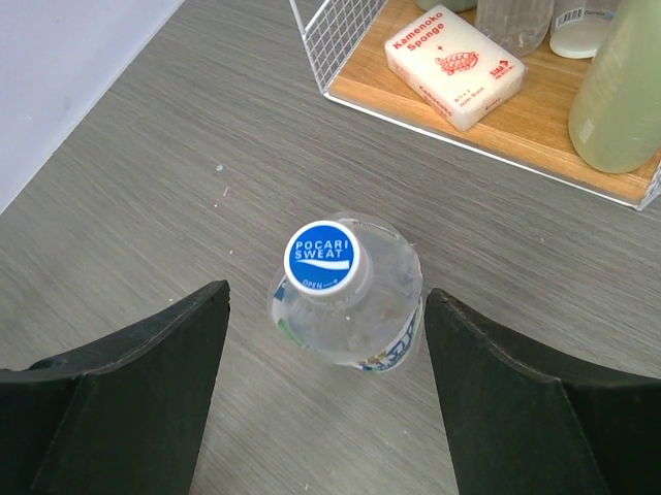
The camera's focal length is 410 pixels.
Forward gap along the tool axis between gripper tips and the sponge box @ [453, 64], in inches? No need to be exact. 10 inches
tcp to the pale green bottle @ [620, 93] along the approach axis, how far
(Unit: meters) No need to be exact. 0.16 meters
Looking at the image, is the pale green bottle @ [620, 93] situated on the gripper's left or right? right
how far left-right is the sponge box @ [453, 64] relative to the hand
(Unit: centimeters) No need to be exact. 11 centimeters right
